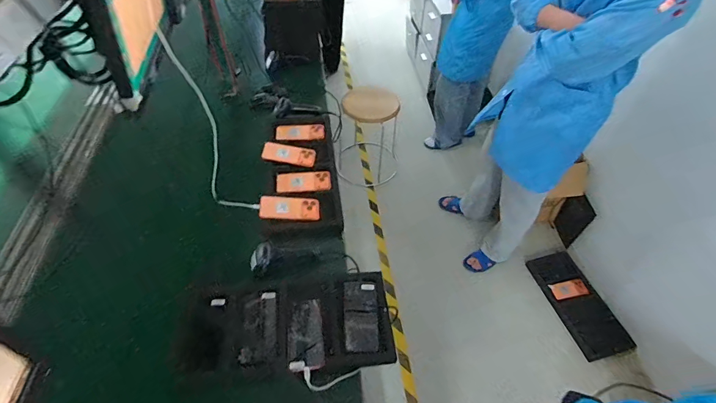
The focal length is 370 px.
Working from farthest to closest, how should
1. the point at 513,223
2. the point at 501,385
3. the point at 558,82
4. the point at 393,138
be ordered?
the point at 393,138 > the point at 513,223 > the point at 501,385 > the point at 558,82

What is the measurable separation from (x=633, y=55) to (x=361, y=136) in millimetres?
1656

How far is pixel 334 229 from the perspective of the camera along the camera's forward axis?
103.8 cm

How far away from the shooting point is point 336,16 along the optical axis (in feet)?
8.302

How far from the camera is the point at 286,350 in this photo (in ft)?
2.617

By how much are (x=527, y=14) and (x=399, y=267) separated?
43.95 inches

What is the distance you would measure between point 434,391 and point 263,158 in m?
1.057

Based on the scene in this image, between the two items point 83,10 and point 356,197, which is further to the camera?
point 356,197

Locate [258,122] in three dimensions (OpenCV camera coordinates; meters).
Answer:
(-0.344, -0.272, 1.291)

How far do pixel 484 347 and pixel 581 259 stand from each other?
0.609 m

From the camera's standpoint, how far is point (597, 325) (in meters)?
1.465

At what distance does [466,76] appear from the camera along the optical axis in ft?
6.693

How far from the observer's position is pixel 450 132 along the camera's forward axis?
91.00 inches

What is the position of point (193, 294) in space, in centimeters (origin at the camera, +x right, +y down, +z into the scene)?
(-38.0, 21.5, 86.9)

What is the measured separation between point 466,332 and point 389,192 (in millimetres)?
897

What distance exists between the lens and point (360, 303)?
881 mm

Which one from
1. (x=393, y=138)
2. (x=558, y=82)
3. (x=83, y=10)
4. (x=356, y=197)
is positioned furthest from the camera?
(x=393, y=138)

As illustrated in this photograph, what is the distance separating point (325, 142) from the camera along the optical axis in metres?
1.287

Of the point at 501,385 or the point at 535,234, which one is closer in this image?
the point at 501,385

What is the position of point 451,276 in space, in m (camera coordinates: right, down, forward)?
(0.424, 0.341, 1.708)

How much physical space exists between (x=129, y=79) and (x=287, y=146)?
0.621m

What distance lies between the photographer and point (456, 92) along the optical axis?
2117 mm

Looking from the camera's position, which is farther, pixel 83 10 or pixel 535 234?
pixel 535 234
